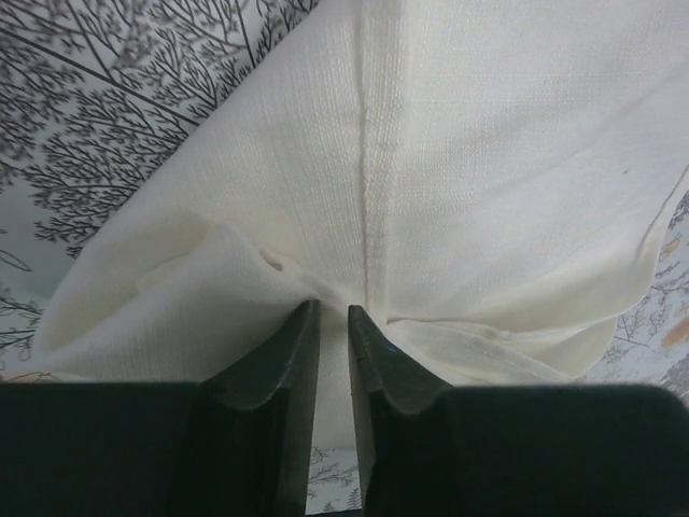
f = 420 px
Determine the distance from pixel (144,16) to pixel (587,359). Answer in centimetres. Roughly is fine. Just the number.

27

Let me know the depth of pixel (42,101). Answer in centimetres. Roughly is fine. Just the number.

9

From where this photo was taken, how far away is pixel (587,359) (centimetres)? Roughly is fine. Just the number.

25

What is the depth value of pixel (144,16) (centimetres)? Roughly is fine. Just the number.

9

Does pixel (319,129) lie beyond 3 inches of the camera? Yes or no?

Yes.

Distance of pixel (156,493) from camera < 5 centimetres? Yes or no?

Yes.

